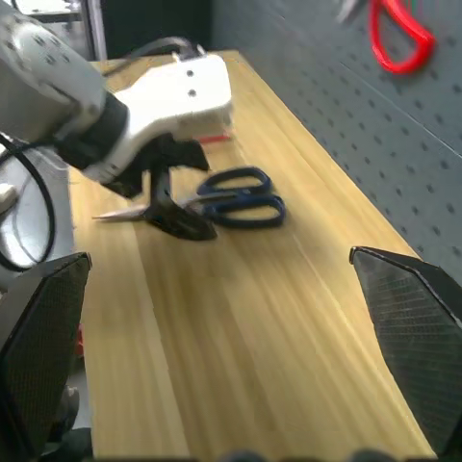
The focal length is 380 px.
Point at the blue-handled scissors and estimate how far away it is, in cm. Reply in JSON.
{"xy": [215, 201], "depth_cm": 38.6}
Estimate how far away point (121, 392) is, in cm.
25.3
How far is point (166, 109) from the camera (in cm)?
27.0
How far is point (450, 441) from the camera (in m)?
0.066
